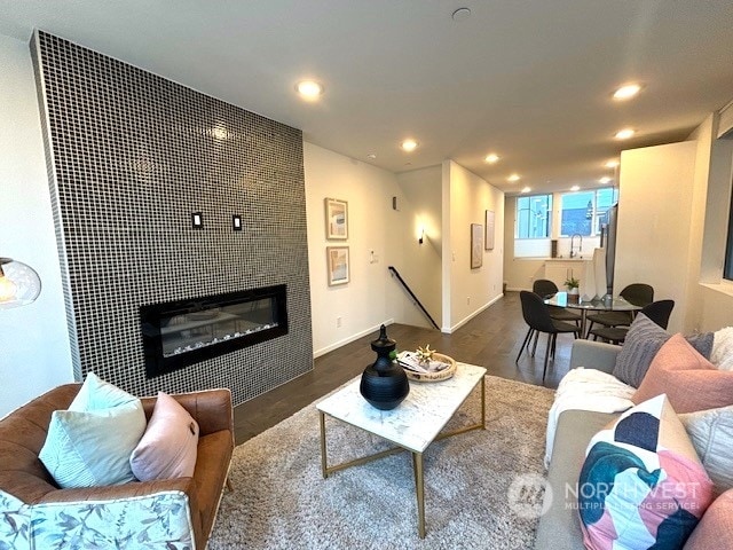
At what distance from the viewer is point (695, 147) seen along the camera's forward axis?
10.4 feet

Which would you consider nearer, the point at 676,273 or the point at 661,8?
the point at 661,8

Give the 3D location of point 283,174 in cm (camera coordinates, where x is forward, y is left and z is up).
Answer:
(295, 81, 98)

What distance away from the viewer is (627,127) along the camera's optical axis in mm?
3137

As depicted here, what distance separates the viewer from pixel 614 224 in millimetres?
4145

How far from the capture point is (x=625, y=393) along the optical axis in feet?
5.43

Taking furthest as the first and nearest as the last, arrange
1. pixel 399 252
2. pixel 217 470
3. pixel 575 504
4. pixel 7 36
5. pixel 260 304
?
pixel 399 252, pixel 260 304, pixel 7 36, pixel 217 470, pixel 575 504

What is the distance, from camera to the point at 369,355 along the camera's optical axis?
11.9 feet

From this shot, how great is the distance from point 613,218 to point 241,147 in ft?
15.9

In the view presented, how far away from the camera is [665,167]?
3.30 metres

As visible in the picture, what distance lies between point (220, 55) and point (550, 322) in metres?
3.45

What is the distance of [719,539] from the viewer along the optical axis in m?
0.65

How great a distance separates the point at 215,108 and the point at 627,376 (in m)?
3.38

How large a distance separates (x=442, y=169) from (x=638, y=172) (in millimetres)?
2231

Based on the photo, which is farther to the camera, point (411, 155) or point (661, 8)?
point (411, 155)

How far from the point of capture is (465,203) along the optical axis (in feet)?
16.0

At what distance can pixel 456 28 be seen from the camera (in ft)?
5.34

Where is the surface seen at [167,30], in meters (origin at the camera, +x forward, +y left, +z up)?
(1.63, 1.07, 1.32)

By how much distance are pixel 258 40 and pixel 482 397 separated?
8.49 ft

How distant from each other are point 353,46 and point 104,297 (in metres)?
2.14

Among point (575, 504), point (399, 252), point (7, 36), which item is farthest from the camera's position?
point (399, 252)

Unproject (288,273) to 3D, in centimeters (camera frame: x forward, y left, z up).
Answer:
(304, 79, 2)

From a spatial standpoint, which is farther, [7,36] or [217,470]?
[7,36]
